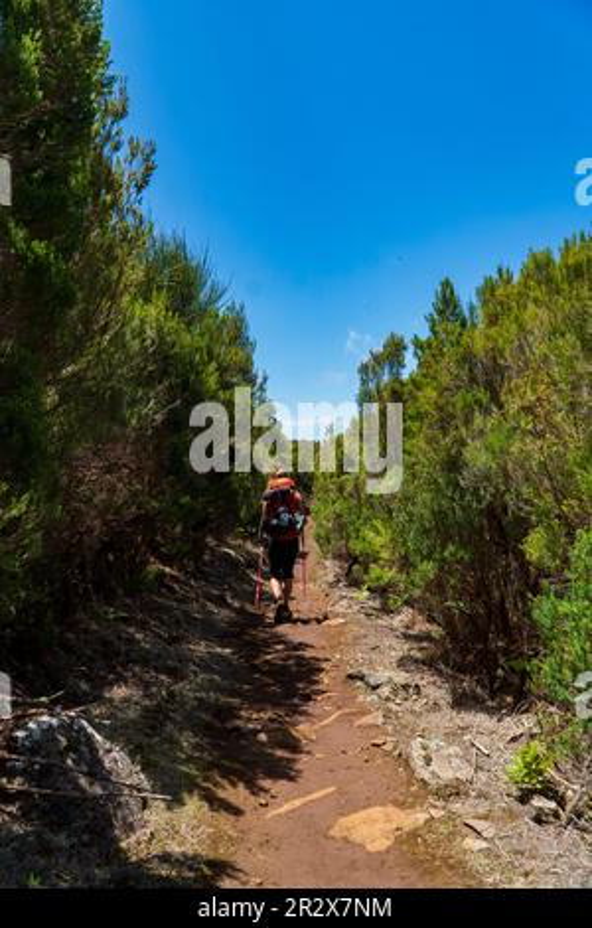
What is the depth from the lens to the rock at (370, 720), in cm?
619.9
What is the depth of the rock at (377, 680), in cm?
710.2
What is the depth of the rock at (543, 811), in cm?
425.4
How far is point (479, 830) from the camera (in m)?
4.168
